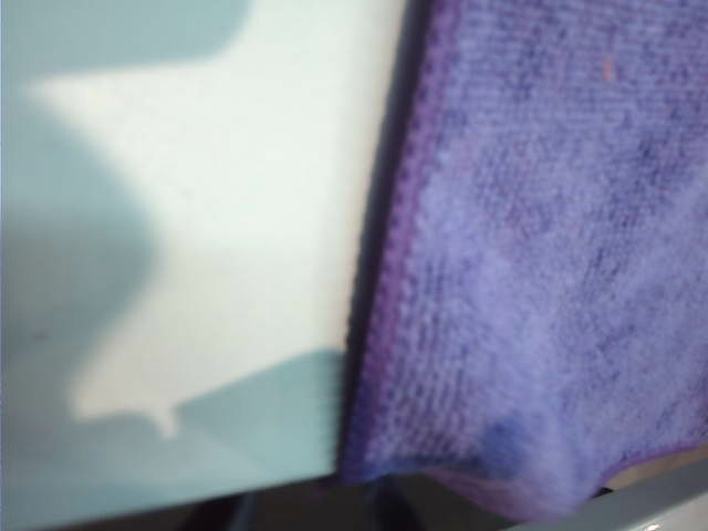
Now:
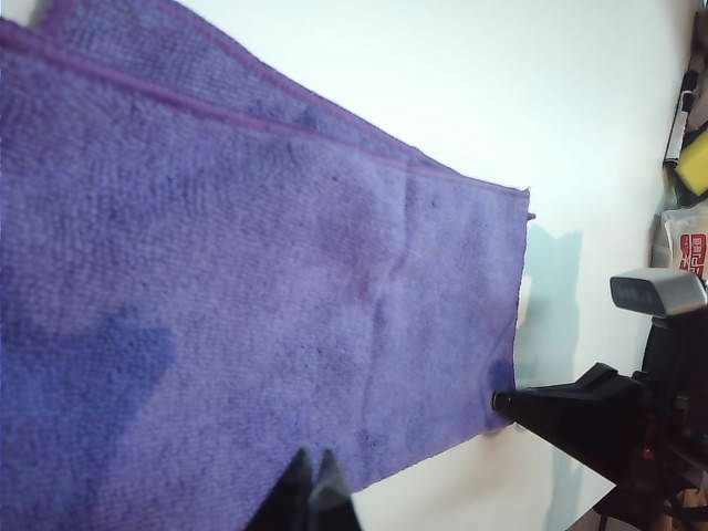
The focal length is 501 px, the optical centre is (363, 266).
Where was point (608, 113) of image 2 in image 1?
out of view
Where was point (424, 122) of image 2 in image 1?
out of view
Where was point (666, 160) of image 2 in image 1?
out of view
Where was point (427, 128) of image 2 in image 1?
out of view
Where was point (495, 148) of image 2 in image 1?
out of view
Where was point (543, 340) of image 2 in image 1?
out of view
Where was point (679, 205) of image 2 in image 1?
out of view
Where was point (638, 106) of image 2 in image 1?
out of view
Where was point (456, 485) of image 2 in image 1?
out of view
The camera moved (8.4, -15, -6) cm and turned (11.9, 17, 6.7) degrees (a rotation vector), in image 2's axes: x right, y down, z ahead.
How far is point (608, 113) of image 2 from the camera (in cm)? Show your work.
In image 1: out of view, so can't triangulate
Depth ≈ 43.9 cm
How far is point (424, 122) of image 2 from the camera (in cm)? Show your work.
In image 1: out of view, so can't triangulate
Depth ≈ 23.1 cm
